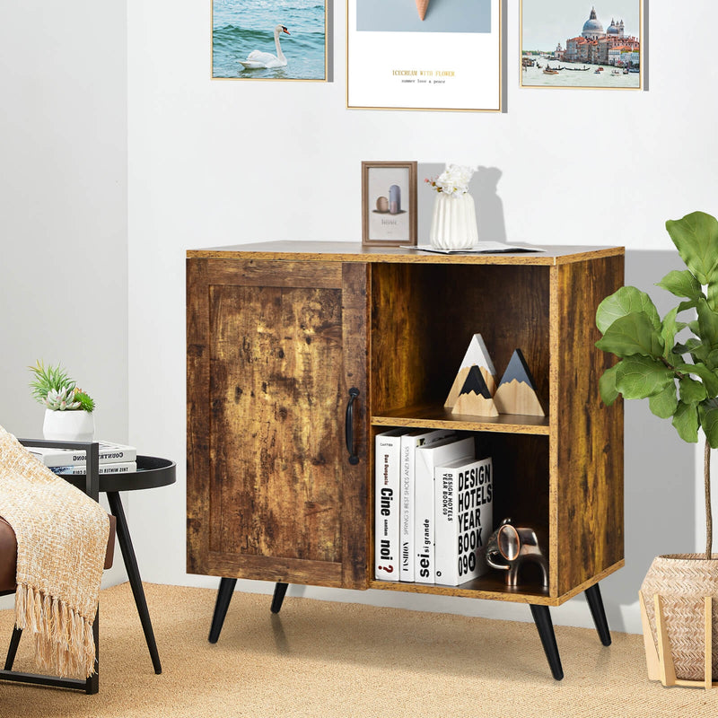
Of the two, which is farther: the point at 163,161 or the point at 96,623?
the point at 163,161

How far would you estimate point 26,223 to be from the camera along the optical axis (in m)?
6.35

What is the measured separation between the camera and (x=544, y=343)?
6.02 metres

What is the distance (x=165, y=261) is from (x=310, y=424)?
1560mm

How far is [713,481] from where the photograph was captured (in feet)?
19.5

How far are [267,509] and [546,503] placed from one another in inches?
35.4

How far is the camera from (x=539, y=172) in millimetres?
6173

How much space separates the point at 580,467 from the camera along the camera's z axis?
5.46m

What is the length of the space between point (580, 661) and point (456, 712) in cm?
76

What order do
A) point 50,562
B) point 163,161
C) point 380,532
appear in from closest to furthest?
1. point 50,562
2. point 380,532
3. point 163,161

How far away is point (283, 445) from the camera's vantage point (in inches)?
221

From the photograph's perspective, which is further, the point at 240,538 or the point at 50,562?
the point at 240,538

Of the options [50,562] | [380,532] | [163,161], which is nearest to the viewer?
[50,562]

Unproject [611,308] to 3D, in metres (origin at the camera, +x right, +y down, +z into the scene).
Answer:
(0.61, -0.12, 5.20)

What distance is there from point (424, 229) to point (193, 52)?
3.23 feet

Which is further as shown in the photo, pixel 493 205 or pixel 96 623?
pixel 493 205

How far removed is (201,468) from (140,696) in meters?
0.77

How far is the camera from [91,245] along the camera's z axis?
22.3 ft

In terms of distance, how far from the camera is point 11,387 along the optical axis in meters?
6.28

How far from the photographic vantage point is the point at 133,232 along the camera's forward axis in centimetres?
703

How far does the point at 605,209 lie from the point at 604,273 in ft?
1.21

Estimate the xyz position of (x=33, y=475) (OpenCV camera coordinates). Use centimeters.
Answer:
(-74, 27, 493)

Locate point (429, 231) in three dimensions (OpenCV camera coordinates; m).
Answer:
(0.21, -0.38, 6.45)
